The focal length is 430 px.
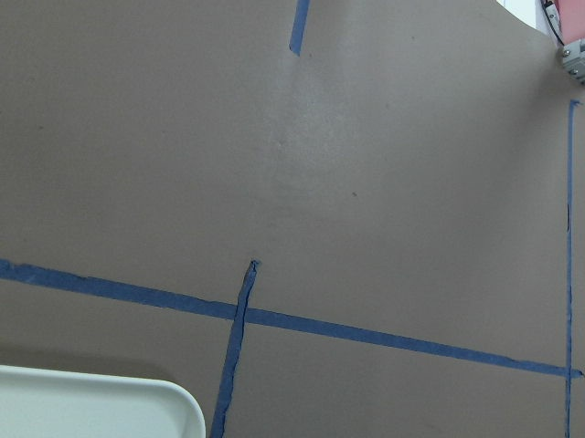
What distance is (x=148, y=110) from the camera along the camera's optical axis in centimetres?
27.2

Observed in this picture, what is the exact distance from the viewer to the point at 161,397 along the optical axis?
24.8 centimetres

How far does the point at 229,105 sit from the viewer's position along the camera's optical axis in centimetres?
30.1

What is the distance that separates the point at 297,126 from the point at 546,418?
0.395m

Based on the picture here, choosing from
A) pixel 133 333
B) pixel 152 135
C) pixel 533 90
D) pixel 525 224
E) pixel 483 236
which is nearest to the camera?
pixel 133 333

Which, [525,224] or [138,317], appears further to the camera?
[525,224]

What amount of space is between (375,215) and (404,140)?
0.081 meters

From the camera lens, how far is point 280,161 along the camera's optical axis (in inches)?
12.44

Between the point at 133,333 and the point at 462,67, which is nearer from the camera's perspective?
the point at 133,333

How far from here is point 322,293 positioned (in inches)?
12.59

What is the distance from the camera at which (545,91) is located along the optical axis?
1.701ft

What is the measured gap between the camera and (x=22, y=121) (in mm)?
236

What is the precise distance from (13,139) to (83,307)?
10.1 centimetres

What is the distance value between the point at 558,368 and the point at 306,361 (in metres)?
0.324

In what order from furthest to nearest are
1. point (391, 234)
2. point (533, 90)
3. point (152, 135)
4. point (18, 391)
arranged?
1. point (533, 90)
2. point (391, 234)
3. point (152, 135)
4. point (18, 391)

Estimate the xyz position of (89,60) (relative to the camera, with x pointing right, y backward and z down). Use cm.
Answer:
(-12.4, -25.8, -9.8)

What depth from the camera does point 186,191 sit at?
0.910ft

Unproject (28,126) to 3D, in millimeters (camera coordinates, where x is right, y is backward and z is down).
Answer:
(-148, -237, -53)

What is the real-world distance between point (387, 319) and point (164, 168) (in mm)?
211

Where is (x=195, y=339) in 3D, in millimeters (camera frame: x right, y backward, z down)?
(-62, -268, 75)

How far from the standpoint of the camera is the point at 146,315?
0.838 ft

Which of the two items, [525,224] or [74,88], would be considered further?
[525,224]

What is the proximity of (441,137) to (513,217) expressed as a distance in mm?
127
